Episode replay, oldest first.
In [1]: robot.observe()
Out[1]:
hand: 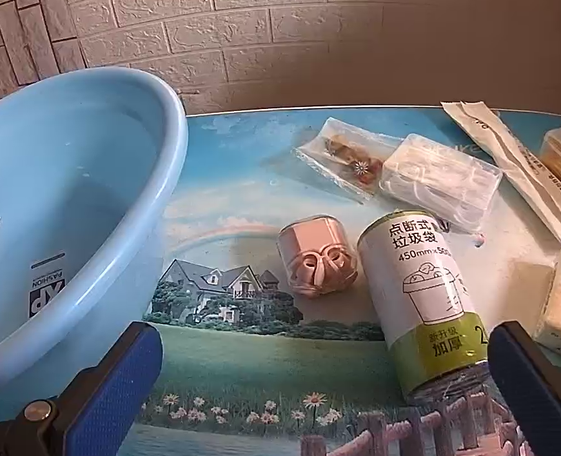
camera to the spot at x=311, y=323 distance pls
8.5 inches.
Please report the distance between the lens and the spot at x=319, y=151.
11.7 inches.
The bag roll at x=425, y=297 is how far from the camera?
6.6 inches.
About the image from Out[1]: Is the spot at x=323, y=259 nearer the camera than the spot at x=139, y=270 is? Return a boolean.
False
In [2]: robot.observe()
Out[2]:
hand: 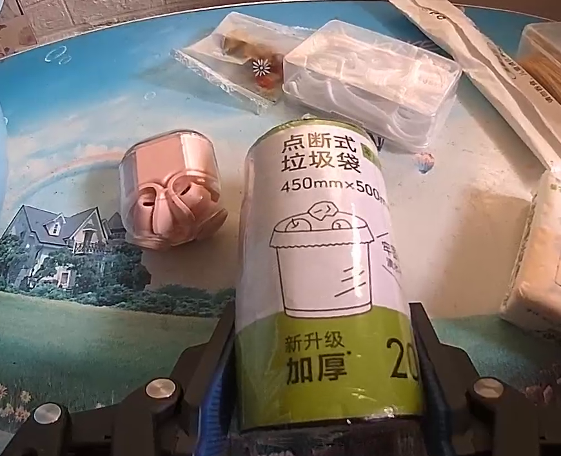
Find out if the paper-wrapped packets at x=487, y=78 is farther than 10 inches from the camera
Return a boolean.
False
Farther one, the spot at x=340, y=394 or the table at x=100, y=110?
The table at x=100, y=110.
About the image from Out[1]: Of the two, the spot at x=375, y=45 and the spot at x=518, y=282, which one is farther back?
The spot at x=375, y=45.
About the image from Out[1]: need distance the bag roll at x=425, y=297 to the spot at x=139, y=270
5.3 inches.
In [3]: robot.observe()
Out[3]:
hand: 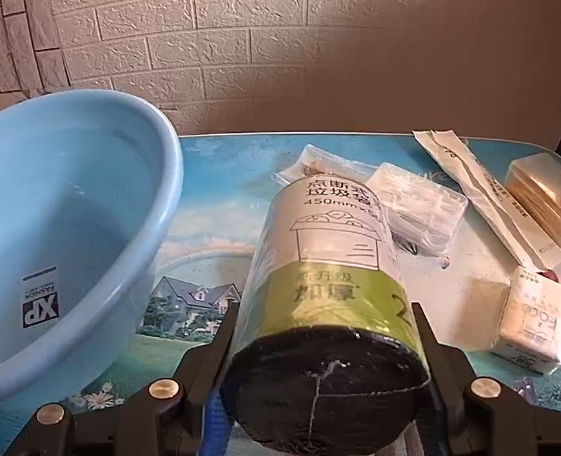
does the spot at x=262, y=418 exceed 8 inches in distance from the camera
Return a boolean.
False
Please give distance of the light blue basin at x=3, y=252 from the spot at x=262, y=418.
12.1 inches.
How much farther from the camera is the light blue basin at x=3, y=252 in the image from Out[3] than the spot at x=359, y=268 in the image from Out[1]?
1.7 inches.
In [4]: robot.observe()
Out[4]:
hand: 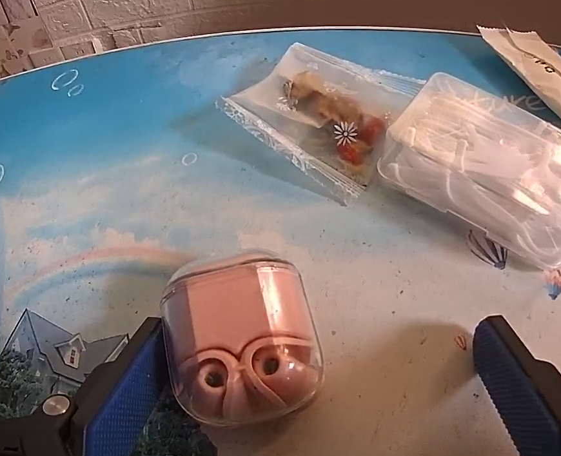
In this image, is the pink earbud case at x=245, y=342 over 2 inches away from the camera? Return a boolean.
True
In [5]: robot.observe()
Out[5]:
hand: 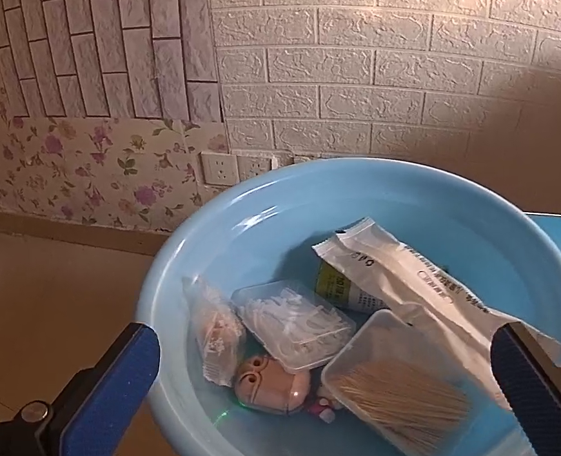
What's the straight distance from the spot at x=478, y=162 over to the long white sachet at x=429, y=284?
24.2 inches.
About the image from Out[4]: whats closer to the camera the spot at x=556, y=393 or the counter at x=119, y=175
The spot at x=556, y=393.
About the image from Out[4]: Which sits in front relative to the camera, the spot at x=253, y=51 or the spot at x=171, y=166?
The spot at x=171, y=166.
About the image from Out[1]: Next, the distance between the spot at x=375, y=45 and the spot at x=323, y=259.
22.7 inches.
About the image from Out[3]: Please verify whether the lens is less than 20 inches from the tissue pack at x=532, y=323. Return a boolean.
True
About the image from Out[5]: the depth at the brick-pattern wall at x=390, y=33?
24.1 inches.
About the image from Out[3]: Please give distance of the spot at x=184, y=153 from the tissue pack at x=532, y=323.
12.8 inches.
